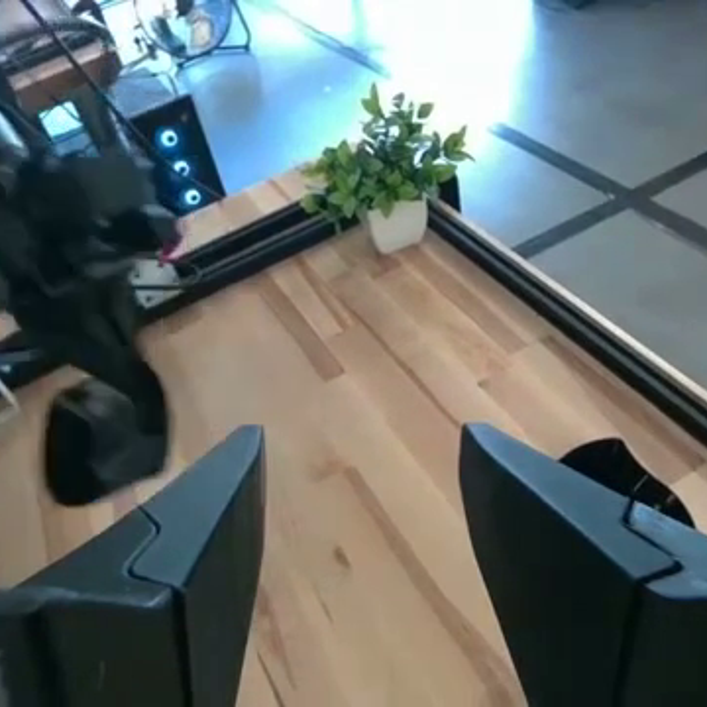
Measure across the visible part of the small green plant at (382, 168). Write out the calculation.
True size: about 15.0 cm
Edges: (341, 219), (432, 108)
Apparent size = sqrt((432 - 341)^2 + (219 - 108)^2) = 144 px
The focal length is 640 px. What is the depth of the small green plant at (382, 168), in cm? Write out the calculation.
Depth = focal length * true size / apparent size = 640 * 15.0 / 144 = 66.7 cm
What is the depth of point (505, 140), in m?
2.466
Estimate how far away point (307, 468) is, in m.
0.543
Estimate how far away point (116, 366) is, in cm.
36.8
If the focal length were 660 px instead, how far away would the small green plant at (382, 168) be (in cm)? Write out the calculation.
Depth = focal length * true size / apparent size = 660 * 15.0 / 144 = 68.8 cm
